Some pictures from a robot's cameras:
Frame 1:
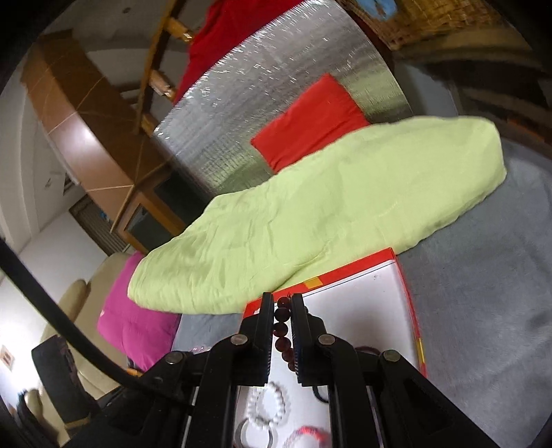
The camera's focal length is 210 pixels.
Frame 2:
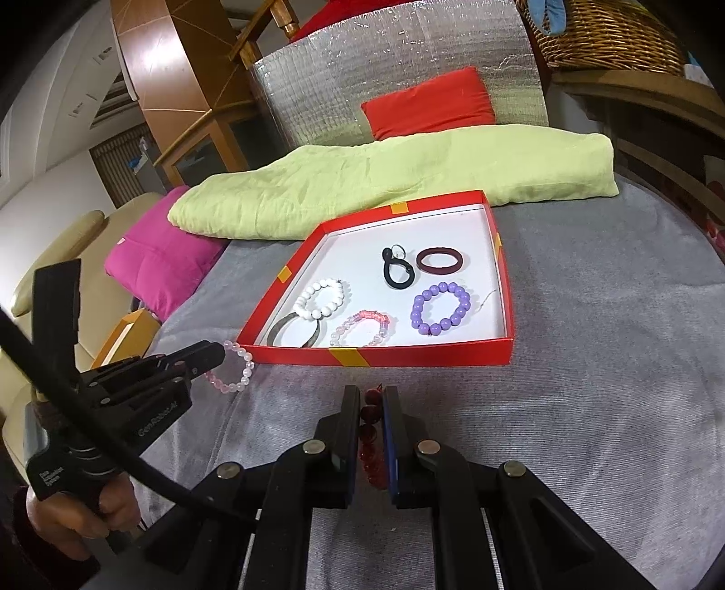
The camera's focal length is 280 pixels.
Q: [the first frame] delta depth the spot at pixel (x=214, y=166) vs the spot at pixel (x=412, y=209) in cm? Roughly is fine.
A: about 65 centimetres
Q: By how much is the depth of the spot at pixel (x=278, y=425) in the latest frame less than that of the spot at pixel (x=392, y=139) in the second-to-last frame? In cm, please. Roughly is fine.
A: 7 centimetres
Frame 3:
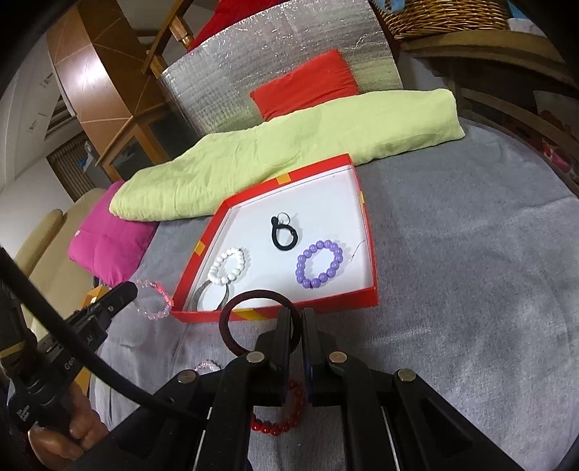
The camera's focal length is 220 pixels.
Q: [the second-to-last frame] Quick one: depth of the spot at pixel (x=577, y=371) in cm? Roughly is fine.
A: about 16 centimetres
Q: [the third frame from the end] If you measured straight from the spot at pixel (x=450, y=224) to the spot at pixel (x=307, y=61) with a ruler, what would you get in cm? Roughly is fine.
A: about 70 centimetres
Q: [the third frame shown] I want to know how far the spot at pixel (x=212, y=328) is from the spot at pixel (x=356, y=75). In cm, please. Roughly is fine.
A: about 96 centimetres
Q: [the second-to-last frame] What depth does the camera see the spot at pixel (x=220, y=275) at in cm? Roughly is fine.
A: about 52 centimetres
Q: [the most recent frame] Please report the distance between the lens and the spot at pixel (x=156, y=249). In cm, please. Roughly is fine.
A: about 51 centimetres
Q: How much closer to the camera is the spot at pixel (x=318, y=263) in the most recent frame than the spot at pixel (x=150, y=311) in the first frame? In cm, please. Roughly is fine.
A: 26 centimetres
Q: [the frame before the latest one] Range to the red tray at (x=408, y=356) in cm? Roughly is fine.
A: about 20 centimetres
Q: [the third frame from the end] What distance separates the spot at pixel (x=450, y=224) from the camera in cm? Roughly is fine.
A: about 23 centimetres
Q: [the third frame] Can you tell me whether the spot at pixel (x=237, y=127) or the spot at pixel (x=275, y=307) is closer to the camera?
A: the spot at pixel (x=275, y=307)
